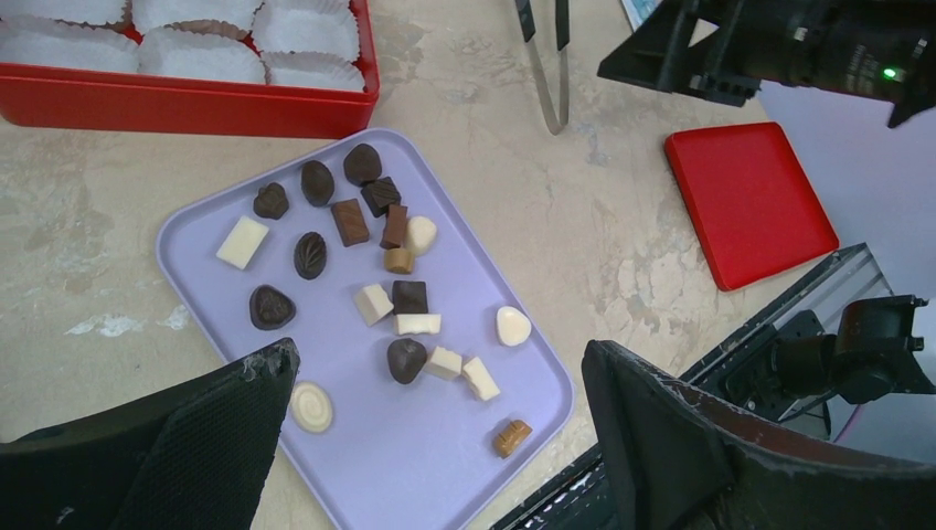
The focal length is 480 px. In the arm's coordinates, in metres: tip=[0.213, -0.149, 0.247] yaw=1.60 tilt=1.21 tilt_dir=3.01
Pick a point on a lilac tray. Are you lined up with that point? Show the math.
Lilac tray: pixel (401, 469)
Spot straight below the gripper: (343, 401)
Gap right in the image ≈ 0.047 m
Gap up in the image ≈ -0.048 m
Image right, in the arm's axes = (cos(yaw), sin(yaw)) = (cos(1.60), sin(1.60)) = (-0.029, 1.000)
Image up, in the arm's axes = (-sin(yaw), cos(yaw)) = (-1.000, -0.029)
Move = gap right × image right + gap up × image up = 0.047 × (-0.029, 1.000) + (-0.048) × (-1.000, -0.029) = (0.047, 0.048) m
Goal = tip + move = (0.213, -0.149) + (0.047, 0.048) = (0.260, -0.101) m
Length of the move = √(0.047² + 0.048²) = 0.067 m
Lined up (within 0.02 m)? 0.067 ≥ 0.02, so no
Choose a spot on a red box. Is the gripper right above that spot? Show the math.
Red box: pixel (63, 98)
Spot straight below the gripper: (343, 401)
Gap right in the image ≈ -0.199 m
Gap up in the image ≈ 0.177 m
Image right, in the arm's axes = (cos(yaw), sin(yaw)) = (cos(1.60), sin(1.60)) = (-0.029, 1.000)
Image up, in the arm's axes = (-sin(yaw), cos(yaw)) = (-1.000, -0.029)
Move = gap right × image right + gap up × image up = -0.199 × (-0.029, 1.000) + 0.177 × (-1.000, -0.029) = (-0.171, -0.204) m
Goal = tip + move = (0.213, -0.149) + (-0.171, -0.204) = (0.042, -0.353) m
Length of the move = √((-0.171)² + (-0.204)²) = 0.266 m
Lined up (within 0.02 m)? 0.266 ≥ 0.02, so no
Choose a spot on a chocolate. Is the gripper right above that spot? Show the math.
Chocolate: pixel (310, 254)
Spot straight below the gripper: (343, 401)
Gap right in the image ≈ -0.037 m
Gap up in the image ≈ 0.104 m
Image right, in the arm's axes = (cos(yaw), sin(yaw)) = (cos(1.60), sin(1.60)) = (-0.029, 1.000)
Image up, in the arm's axes = (-sin(yaw), cos(yaw)) = (-1.000, -0.029)
Move = gap right × image right + gap up × image up = -0.037 × (-0.029, 1.000) + 0.104 × (-1.000, -0.029) = (-0.103, -0.040) m
Goal = tip + move = (0.213, -0.149) + (-0.103, -0.040) = (0.110, -0.189) m
Length of the move = √((-0.103)² + (-0.040)²) = 0.110 m
Lined up (within 0.02 m)? 0.110 ≥ 0.02, so no
